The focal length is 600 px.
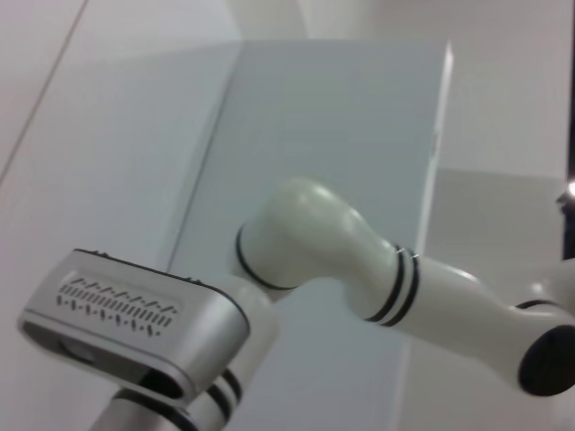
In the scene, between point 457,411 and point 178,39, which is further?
point 457,411

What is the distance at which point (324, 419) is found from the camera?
0.827 m

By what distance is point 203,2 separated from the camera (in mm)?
1019

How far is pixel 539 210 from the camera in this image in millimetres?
1947

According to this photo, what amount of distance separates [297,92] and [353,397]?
528 millimetres

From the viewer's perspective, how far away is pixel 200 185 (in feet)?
3.367

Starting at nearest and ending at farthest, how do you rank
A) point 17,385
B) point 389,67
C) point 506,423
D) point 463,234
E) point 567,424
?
point 17,385 < point 389,67 < point 506,423 < point 463,234 < point 567,424

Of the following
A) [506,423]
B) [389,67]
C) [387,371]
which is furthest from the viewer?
[506,423]

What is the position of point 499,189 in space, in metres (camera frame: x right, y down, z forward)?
(0.693, -0.086, 2.014)

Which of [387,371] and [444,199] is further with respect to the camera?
[444,199]

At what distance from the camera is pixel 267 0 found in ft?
4.297

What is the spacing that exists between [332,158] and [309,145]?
48 millimetres

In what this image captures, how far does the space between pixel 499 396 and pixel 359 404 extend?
99.2cm

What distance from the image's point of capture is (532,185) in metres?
1.992

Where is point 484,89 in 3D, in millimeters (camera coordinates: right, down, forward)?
(713, -457, 2232)

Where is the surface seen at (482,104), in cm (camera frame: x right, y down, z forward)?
(69.6, -39.7, 219.9)

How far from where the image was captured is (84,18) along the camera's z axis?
73.6 cm

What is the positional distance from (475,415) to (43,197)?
136.5 centimetres

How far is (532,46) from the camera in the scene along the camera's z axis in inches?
89.63

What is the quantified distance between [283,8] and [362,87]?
1.531 feet

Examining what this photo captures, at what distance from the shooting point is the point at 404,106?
101.2 centimetres

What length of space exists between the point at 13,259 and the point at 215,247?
1.192ft

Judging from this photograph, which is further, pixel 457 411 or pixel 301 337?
pixel 457 411
